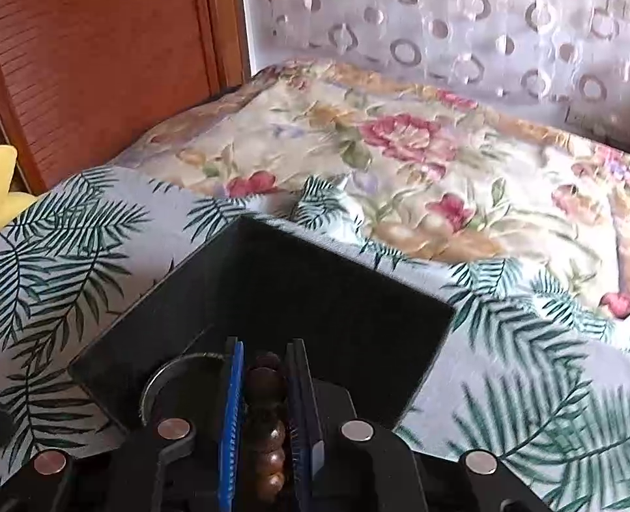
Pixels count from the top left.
Along the camera's viewing axis, pixel [374, 113] is one thousand eighty-six millimetres out.
From where the picture was taken, pixel [133, 159] is about eight hundred eight millimetres away.
The picture puts pixel [449, 55] at a depth of one thousand six hundred sixty-eight millimetres.
Comparing how far pixel [83, 22] and pixel [402, 98] are from the camera, the nearer is pixel [83, 22].
Pixel [71, 45] lies at roughly seven hundred eleven millimetres from the camera.
Measured point to point, pixel [374, 113] and pixel [83, 22] are eight hundred twelve millimetres apart.
The camera is separated from pixel [349, 304] by two hundred one millimetres.
